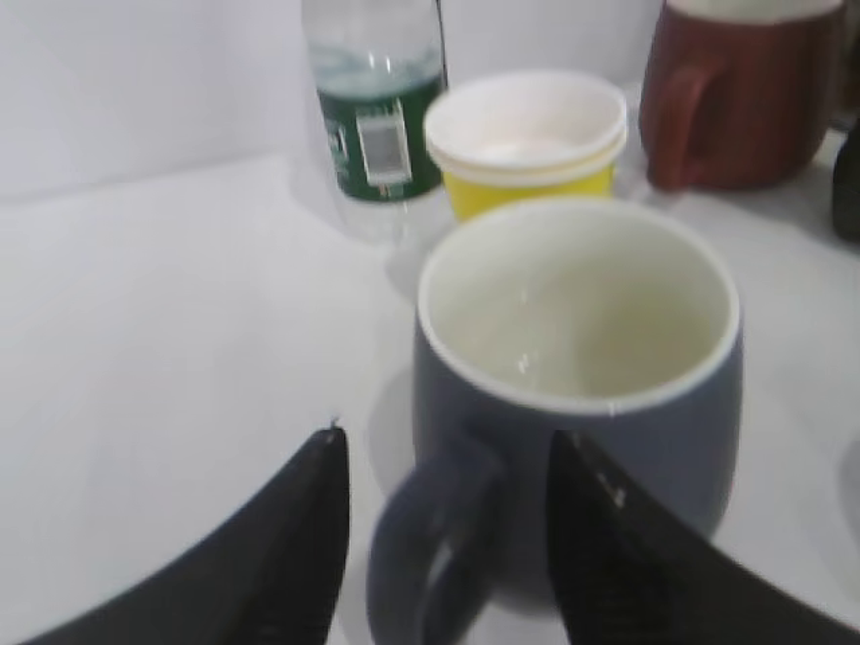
| fingertip-to-cup at <742, 77> lateral offset (cm; positive means right) | 13.4 |
| the cup at <742, 77> offset above or below gripper aim (wrist camera) (cm; use signs: + is up) | 6.2 |
| fingertip plane to the cup at <742, 77> (cm) | 21.3 |
